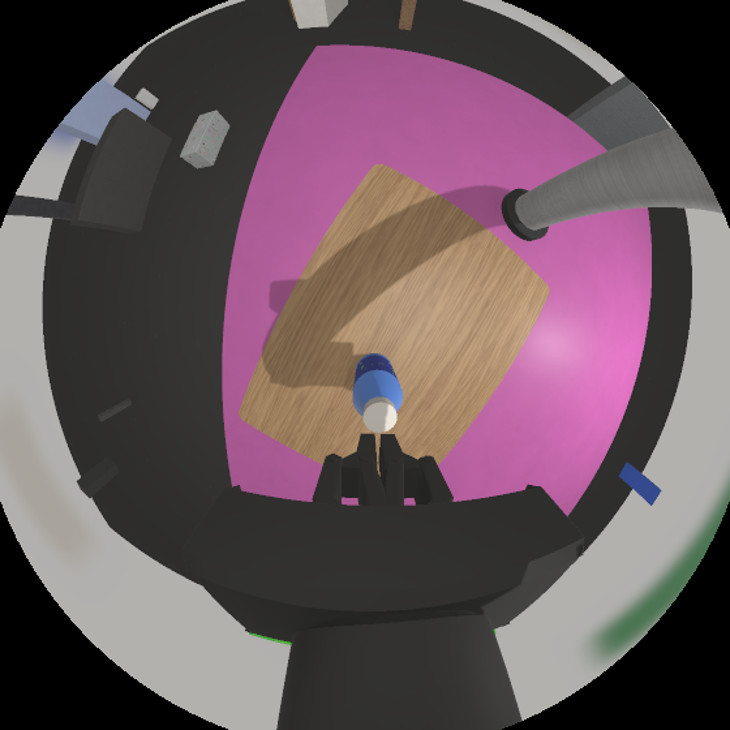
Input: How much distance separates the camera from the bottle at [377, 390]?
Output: 0.228 metres.
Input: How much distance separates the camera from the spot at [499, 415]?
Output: 0.375 metres.
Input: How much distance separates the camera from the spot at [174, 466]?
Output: 1.419 metres.
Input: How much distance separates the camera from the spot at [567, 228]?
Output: 0.287 metres.
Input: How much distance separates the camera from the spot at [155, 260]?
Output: 1.032 metres.
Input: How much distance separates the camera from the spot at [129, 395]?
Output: 1.269 metres.
